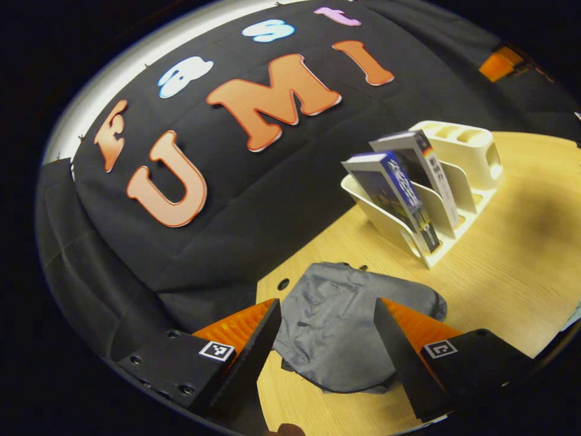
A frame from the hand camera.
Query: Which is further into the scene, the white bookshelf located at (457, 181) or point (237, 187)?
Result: point (237, 187)
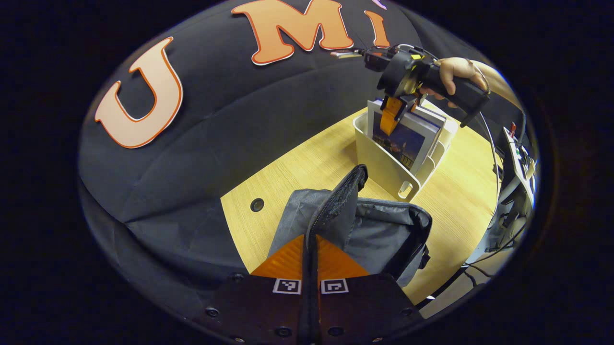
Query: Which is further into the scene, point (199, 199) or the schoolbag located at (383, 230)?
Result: point (199, 199)
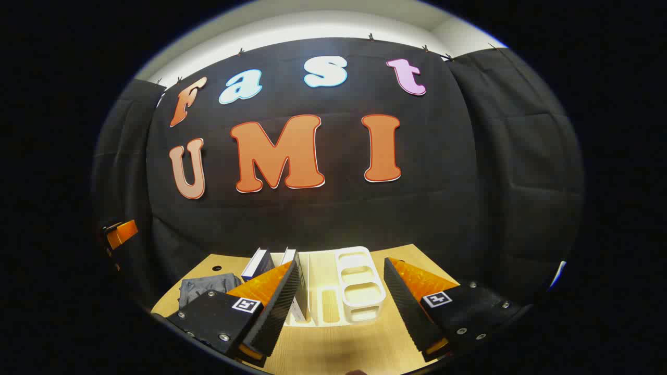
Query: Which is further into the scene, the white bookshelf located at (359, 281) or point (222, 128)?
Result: point (222, 128)
